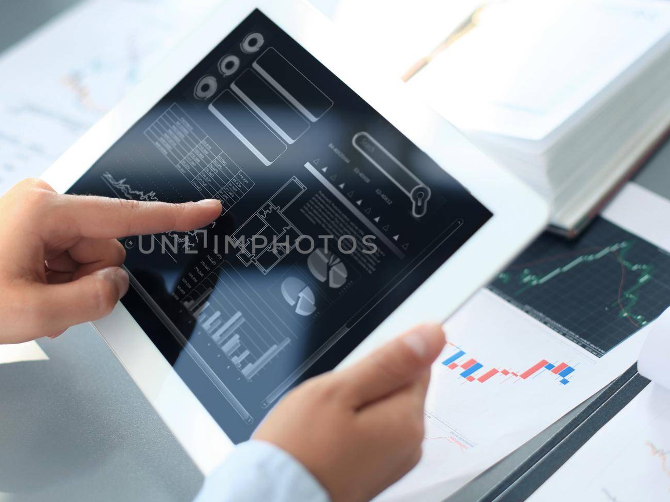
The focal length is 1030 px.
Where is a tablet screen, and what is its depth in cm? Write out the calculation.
Position in the image: (275, 222)
Opposite edges: (245, 438), (295, 43)
Apparent span = √((295 - 245)² + (438 - 43)²) = 398 px
True span ≈ 19.5 cm
Distance from the camera = focal length × true span / apparent span = 1030 × 19.5 / 398 = 50.5 cm
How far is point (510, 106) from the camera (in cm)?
61.1
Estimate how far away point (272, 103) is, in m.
0.531
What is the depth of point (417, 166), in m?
0.481
